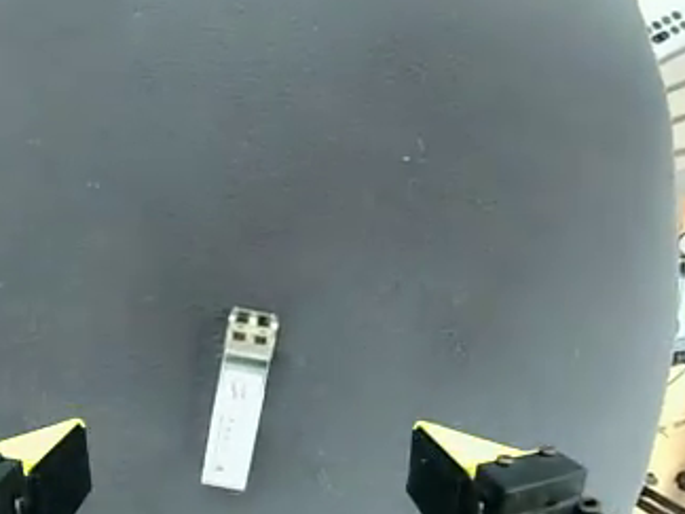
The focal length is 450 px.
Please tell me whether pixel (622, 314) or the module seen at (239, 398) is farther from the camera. pixel (622, 314)
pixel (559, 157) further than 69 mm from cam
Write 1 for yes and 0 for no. 1
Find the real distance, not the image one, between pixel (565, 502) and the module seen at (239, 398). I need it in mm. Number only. 90
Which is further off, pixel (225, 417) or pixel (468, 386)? pixel (468, 386)
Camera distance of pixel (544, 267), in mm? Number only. 151
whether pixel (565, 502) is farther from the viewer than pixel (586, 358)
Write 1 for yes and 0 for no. 0
